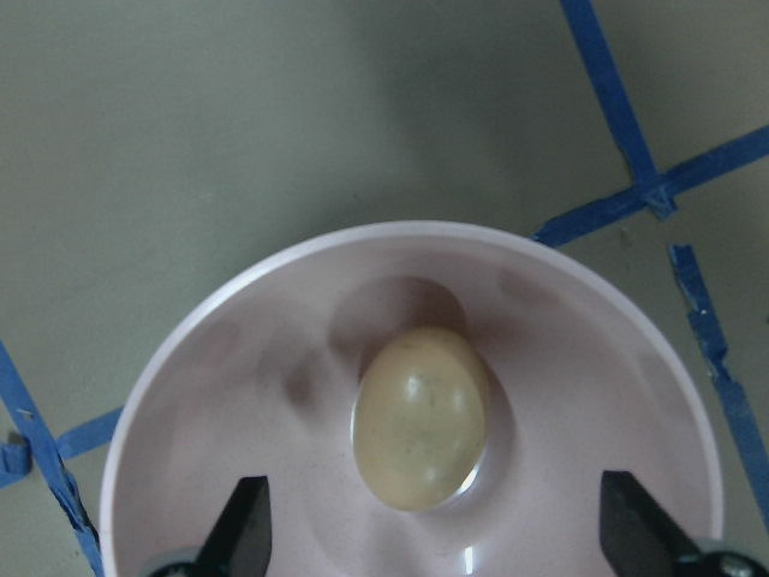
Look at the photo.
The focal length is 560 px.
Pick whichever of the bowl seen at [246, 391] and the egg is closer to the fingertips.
The egg.
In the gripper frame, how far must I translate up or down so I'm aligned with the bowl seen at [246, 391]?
0.023 m up.
